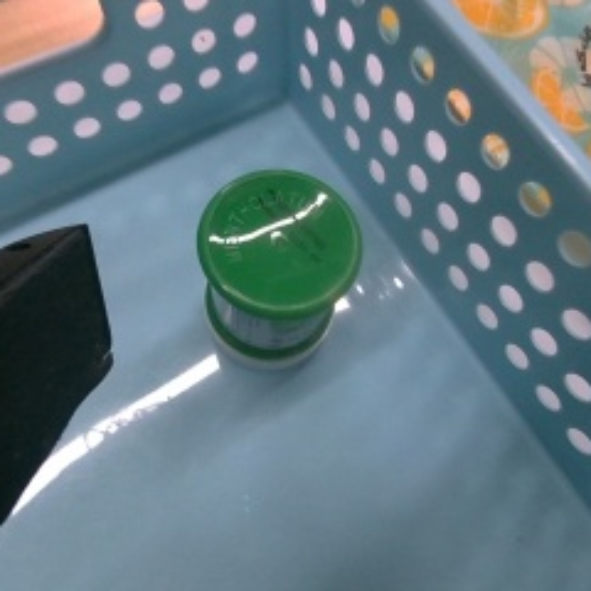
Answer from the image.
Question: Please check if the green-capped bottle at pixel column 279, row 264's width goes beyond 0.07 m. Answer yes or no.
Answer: No

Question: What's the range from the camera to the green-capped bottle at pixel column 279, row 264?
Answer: I'd estimate 0.13 m.

